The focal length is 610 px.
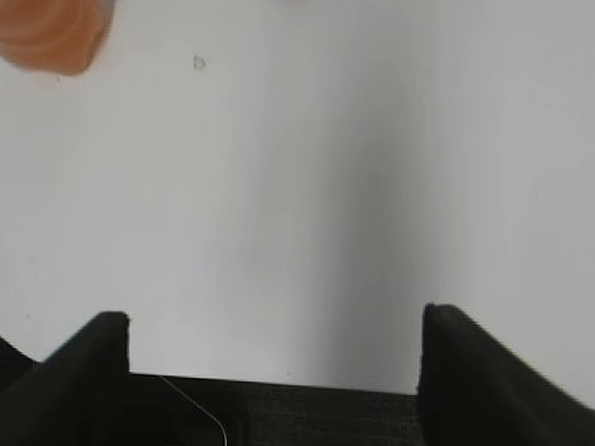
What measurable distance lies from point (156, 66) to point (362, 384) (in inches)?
8.61

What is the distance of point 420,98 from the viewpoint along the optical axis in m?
0.360

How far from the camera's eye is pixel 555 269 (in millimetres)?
351

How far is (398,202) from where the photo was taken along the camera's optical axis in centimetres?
35.3

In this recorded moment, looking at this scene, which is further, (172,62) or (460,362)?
(172,62)

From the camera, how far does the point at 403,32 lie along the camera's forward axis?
14.31 inches

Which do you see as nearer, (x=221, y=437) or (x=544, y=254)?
(x=544, y=254)

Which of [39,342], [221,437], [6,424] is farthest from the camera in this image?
[221,437]

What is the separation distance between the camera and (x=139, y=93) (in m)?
0.355

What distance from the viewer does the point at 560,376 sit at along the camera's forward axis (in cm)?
34.6

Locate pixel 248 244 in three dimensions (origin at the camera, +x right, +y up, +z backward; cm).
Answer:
(-2.8, -1.3, -34.9)

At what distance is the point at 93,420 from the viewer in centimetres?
9.6

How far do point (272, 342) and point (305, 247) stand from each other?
2.27 inches

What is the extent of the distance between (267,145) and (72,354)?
26.7cm

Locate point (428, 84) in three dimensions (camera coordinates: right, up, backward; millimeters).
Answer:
(77, 81, -361)

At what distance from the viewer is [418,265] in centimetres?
35.0

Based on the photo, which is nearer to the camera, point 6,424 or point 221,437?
point 6,424

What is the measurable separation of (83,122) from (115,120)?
1.8 centimetres

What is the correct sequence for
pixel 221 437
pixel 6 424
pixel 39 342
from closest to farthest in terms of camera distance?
pixel 6 424 → pixel 39 342 → pixel 221 437

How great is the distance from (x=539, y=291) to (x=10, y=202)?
0.306 metres

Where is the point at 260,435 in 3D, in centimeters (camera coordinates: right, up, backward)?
(-6.2, -36.1, -103.1)

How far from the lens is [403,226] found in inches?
13.85

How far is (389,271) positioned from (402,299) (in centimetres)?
1.7
